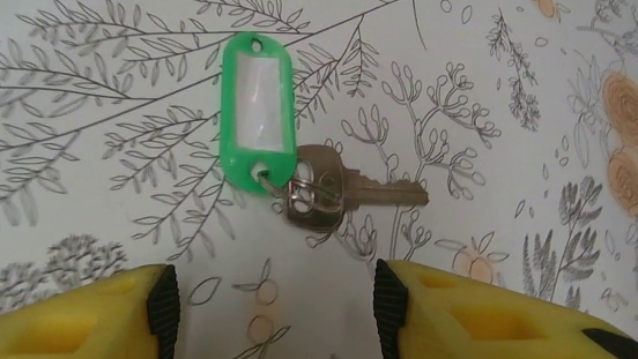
Would the gripper, opening to 4 centimetres, be wide enough for the green tag at (257, 129)? Return a boolean.
=> true
In the image, does the green tag at (257, 129) appear up or down from the brass key at (318, 202)?
=> up
